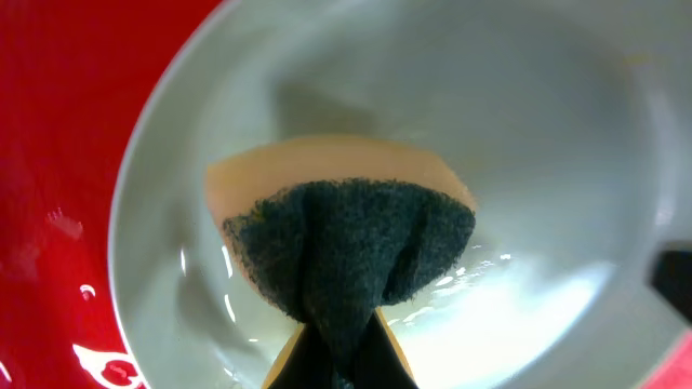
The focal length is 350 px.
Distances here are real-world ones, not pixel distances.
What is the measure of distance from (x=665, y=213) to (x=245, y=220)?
14.7 cm

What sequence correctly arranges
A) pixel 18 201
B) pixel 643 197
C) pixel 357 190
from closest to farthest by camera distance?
pixel 357 190, pixel 18 201, pixel 643 197

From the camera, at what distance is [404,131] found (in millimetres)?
106

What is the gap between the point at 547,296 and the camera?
0.13 meters

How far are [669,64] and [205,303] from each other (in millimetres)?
165

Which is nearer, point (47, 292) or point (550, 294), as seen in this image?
point (47, 292)

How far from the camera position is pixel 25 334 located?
110 millimetres

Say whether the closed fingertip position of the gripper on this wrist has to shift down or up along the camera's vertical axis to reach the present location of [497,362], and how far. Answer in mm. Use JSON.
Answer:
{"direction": "down", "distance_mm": 32}

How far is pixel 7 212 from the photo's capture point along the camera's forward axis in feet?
0.32

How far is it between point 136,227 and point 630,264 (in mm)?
173

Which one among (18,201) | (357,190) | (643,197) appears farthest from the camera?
(643,197)

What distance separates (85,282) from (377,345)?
9.6cm

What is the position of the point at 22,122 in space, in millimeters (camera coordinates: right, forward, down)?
(-85, 91, -19)

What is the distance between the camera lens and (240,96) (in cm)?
9.5

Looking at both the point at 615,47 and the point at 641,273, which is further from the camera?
the point at 641,273

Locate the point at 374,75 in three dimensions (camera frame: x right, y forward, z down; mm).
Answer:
(8, 99, -34)

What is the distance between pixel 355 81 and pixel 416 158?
2.9cm

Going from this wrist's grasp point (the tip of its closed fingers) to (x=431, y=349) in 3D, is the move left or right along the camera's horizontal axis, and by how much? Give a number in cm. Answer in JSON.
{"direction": "right", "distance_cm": 3.2}

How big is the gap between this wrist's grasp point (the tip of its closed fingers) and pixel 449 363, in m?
0.06

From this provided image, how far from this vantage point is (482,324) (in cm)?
13.0

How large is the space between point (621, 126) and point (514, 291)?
6.6cm

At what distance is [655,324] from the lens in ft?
0.46

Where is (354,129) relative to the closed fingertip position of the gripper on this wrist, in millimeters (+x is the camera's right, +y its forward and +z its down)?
(3, 8, -53)

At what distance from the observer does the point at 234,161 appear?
95mm

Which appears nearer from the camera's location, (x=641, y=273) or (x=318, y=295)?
(x=318, y=295)

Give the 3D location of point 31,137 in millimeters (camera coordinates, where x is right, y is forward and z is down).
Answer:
(-84, 92, -15)

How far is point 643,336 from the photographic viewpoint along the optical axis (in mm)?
142
